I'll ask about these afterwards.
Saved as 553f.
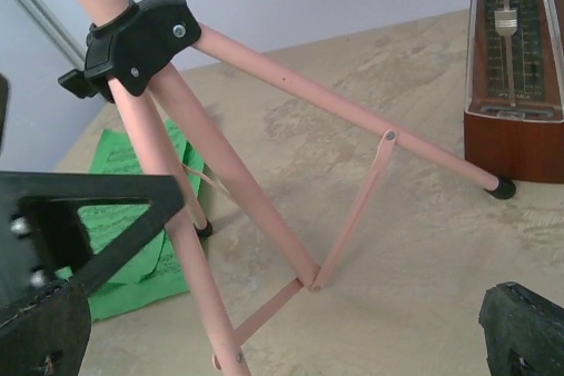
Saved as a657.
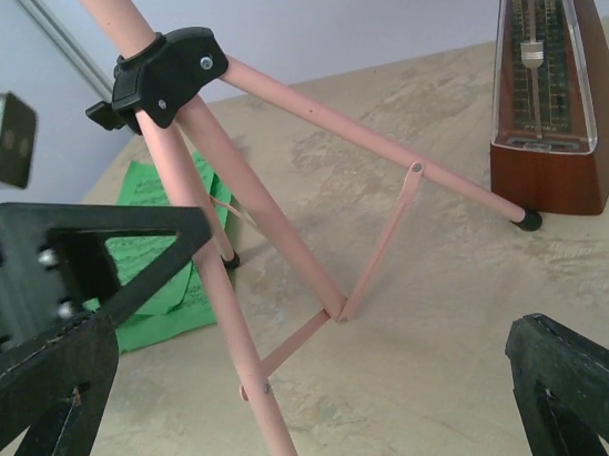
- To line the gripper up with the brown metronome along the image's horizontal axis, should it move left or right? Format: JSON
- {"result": "right"}
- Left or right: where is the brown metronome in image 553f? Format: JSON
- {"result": "right"}
